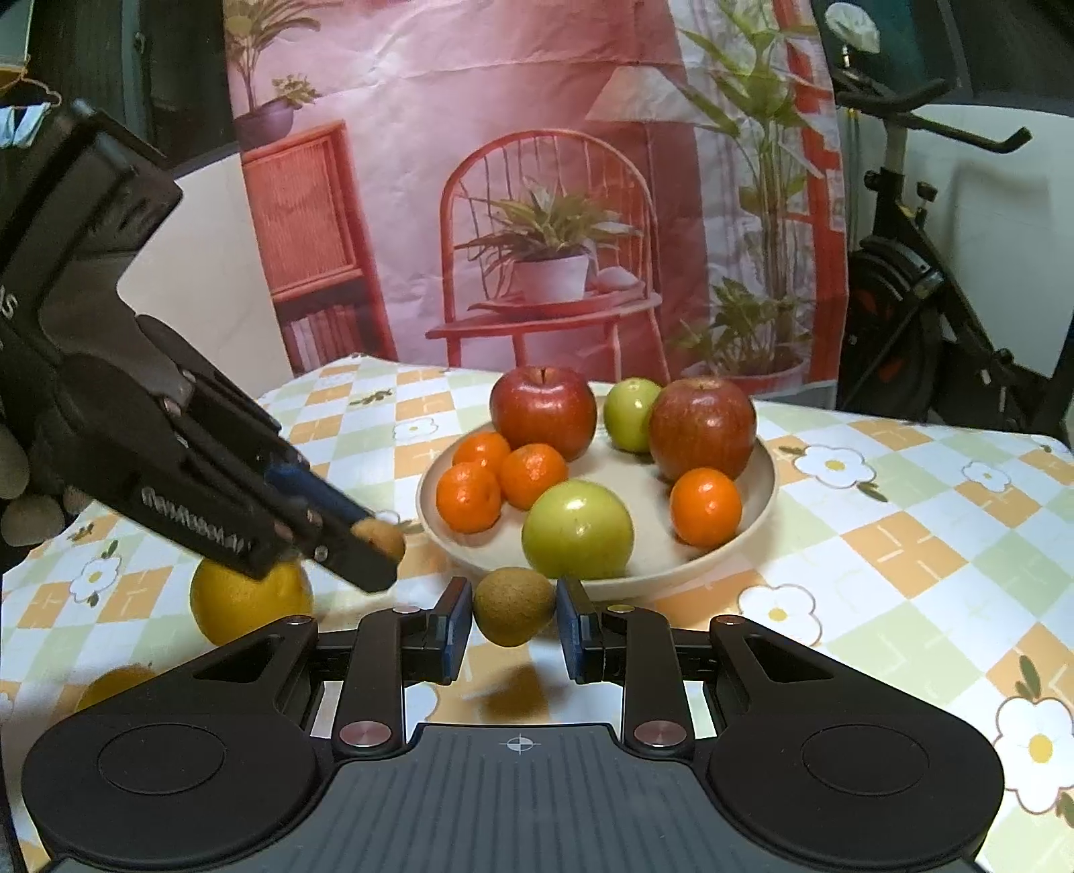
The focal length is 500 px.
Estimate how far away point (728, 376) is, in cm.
102.2
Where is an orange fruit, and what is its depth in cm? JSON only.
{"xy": [706, 504], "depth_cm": 21.3}
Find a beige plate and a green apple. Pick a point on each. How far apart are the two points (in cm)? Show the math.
Beige plate: at (497, 544), depth ≈ 25.8 cm
Green apple: at (579, 528), depth ≈ 19.6 cm
Offset in the image plane ≈ 3.7 cm
Depth offset = 25.8 - 19.6 = 6.2 cm
Straight-line distance = √(offset in the image plane² + depth offset²) = √(3.7² + 6.2²) = 7.2 cm
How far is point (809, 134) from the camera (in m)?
0.764
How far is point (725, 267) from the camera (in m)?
0.907
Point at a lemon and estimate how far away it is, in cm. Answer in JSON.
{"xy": [233, 604], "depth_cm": 18.0}
